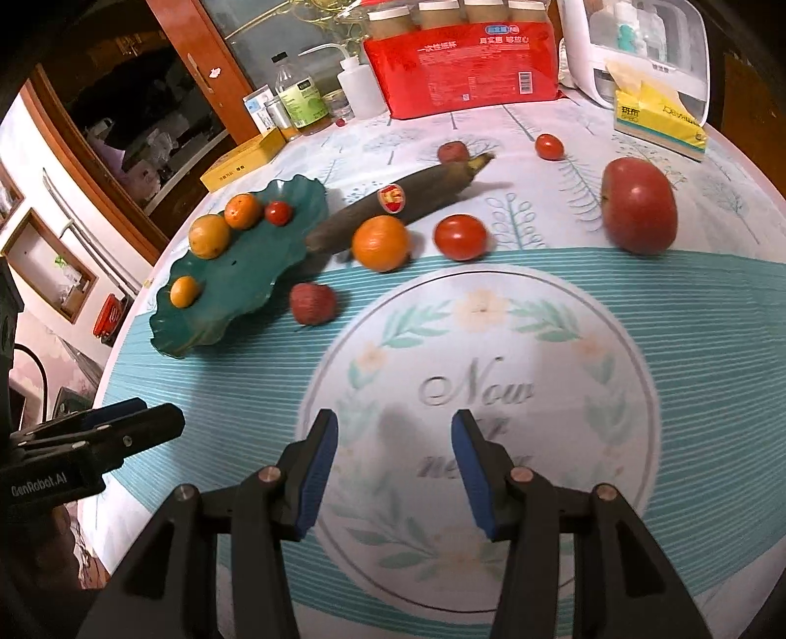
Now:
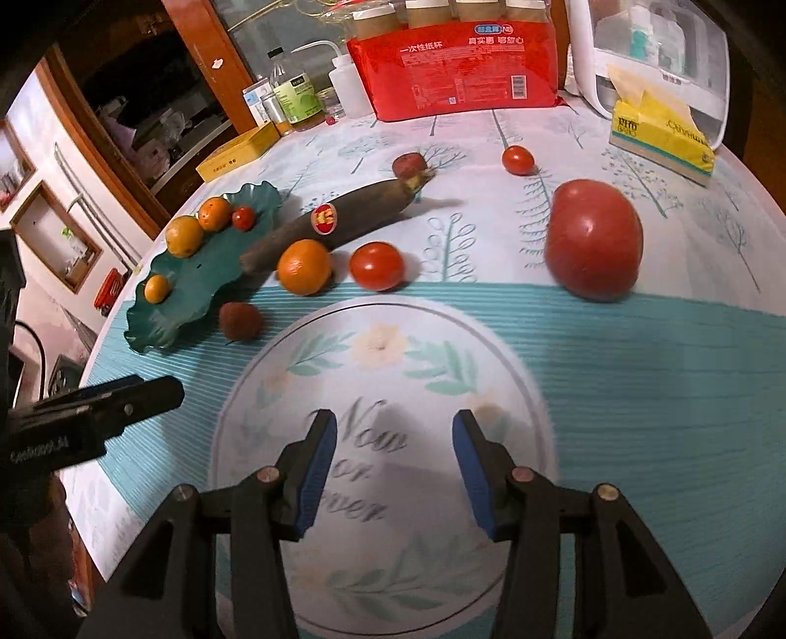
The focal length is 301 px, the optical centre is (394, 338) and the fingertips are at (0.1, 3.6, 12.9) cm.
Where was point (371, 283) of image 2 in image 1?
[459, 253]
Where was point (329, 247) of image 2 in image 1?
[404, 224]
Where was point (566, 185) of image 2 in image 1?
[613, 163]
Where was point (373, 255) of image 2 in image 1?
[456, 227]
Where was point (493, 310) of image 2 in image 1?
[572, 269]
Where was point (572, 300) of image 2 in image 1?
[632, 258]
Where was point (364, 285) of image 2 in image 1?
[450, 255]
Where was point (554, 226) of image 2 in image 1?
[612, 197]
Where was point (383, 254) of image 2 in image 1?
[467, 225]
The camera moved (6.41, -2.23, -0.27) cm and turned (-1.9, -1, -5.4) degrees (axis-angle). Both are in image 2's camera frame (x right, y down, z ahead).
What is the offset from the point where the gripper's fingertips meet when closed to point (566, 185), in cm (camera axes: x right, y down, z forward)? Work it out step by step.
Same point in image 1: (613, 163)
Lens distortion: too large to triangulate
Estimated depth ≈ 12.3 cm
Right of the camera ≈ 8.9 cm
Down from the camera ≈ -7.9 cm
Offset = (right, down, depth) - fingertips = (8.9, -7.9, 12.3) - (0.1, 3.6, 12.9) = (8.8, -11.5, -0.6) cm
Between the fingers? no
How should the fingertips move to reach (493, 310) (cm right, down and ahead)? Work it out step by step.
Same point in image 1: (572, 269)
Lens distortion: too large to triangulate
Estimated depth ≈ 16.5 cm
Right of the camera ≈ 5.7 cm
Down from the camera ≈ -1.6 cm
Offset = (right, down, depth) - fingertips = (5.7, -1.6, 16.5) - (0.1, 3.6, 12.9) = (5.6, -5.2, 3.6) cm
Between the fingers? no
